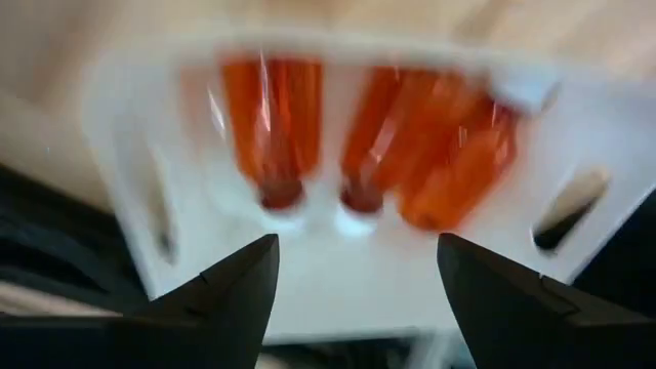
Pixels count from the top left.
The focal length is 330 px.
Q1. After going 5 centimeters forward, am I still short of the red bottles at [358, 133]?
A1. Yep.

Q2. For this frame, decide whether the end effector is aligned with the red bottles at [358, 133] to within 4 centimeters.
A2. Yep.

